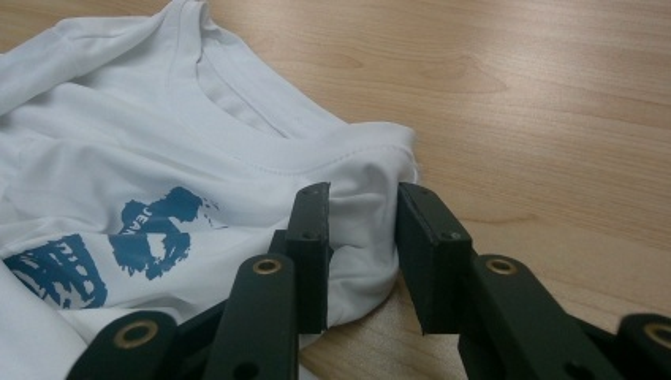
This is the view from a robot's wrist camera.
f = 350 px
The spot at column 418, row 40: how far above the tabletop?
0.0 centimetres.
